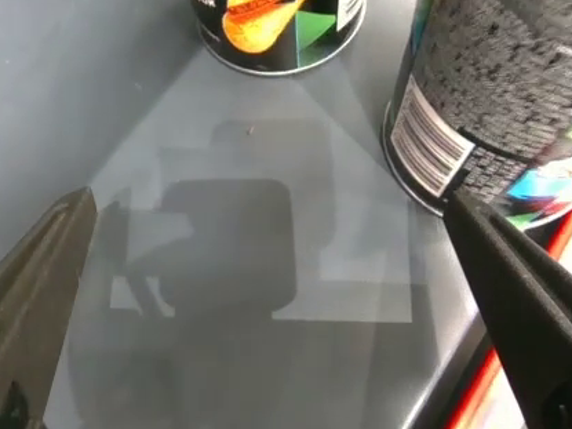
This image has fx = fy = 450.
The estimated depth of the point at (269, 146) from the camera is 0.167m.
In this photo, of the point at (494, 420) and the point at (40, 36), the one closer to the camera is the point at (494, 420).
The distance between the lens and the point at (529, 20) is 0.080m.
